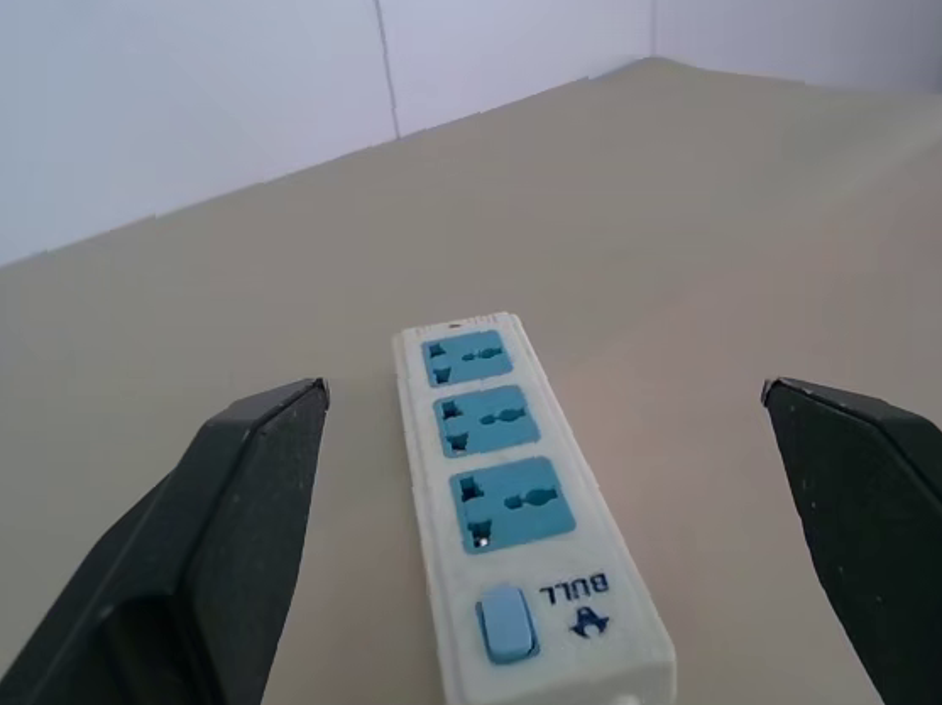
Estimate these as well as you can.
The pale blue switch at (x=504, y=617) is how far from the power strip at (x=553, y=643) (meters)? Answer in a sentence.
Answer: As the crow flies, the power strip at (x=553, y=643) to the pale blue switch at (x=504, y=617) is 0.013 meters.
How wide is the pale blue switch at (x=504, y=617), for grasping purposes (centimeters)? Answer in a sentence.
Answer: Edge to edge, the pale blue switch at (x=504, y=617) spans 1.2 centimeters.
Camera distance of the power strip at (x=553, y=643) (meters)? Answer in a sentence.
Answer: The power strip at (x=553, y=643) is at a depth of 0.161 meters.
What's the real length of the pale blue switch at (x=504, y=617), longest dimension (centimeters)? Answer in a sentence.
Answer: The estimated length of the pale blue switch at (x=504, y=617) is 2.0 centimeters.
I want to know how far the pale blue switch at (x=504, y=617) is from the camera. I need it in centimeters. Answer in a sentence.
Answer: The distance between the lens and the pale blue switch at (x=504, y=617) is 16.6 centimeters.
